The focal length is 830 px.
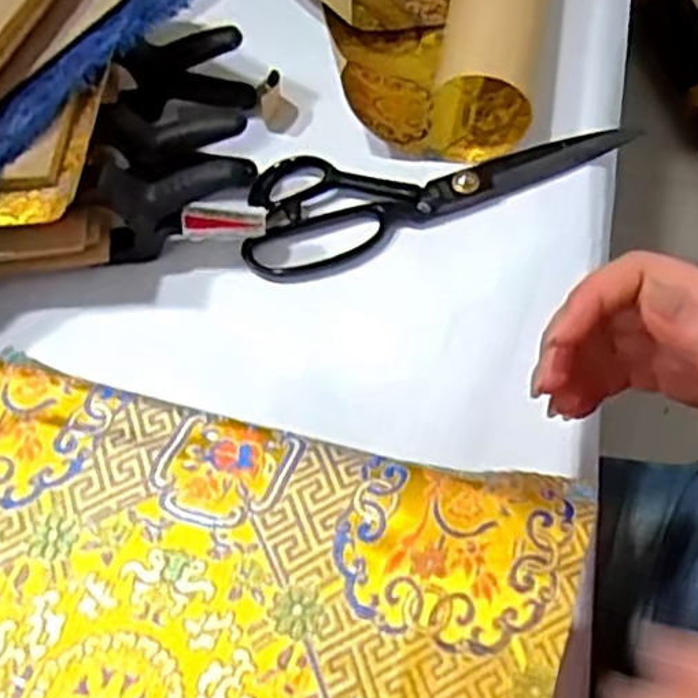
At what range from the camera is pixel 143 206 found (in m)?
0.450

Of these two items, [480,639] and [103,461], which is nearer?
[480,639]

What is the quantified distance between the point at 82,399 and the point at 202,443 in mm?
45

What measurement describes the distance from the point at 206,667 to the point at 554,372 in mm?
176

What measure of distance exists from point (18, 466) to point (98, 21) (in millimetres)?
301

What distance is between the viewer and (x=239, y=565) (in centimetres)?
24.5

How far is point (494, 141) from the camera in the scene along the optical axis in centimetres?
50.9

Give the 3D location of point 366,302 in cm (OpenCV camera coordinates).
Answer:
(1.1, -2.7, 48.2)

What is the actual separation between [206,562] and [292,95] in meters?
0.388

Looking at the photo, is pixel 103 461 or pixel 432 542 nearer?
pixel 432 542

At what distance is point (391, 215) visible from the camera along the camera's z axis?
48.6 centimetres

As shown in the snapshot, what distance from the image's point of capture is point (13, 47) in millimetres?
479

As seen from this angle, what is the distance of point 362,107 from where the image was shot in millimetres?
522

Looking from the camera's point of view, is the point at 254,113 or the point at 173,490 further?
the point at 254,113

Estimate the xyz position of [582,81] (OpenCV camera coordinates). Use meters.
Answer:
(0.200, -0.228, 0.698)

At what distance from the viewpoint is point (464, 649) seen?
22.7 cm

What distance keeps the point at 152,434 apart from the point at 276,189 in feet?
0.913

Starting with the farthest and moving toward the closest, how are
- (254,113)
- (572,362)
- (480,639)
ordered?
(254,113) > (572,362) > (480,639)

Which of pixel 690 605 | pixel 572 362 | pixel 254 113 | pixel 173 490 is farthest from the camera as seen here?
pixel 254 113

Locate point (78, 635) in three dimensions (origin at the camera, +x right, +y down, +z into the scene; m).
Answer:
(-0.075, 0.081, 0.239)

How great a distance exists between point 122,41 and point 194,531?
31.5 centimetres

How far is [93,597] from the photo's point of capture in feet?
0.802

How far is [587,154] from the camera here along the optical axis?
1.633ft
